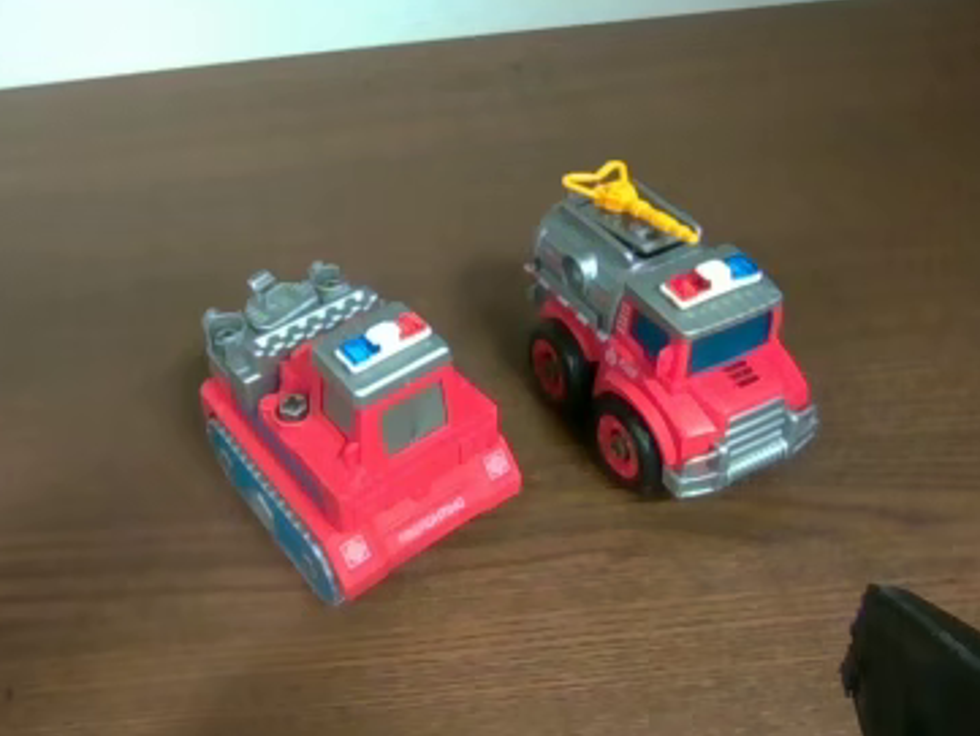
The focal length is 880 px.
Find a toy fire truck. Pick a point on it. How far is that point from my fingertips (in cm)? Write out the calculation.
Where the fingertips would meet: pixel (378, 643), depth ≈ 9.5 cm
Toy fire truck: pixel (362, 446), depth ≈ 23.7 cm
Ahead = object depth − fingertip depth = 23.7 − 9.5 = 14.2 cm
Right of the fingertips ≈ -0.5 cm
Down from the fingertips ≈ -0.1 cm
Total distance = √(ahead² + right² + down²) = √(14.2² + (-0.5)² + (-0.1)²) = 14.2 cm
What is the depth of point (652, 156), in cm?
45.8
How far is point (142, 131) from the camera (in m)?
0.527
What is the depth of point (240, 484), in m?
0.297
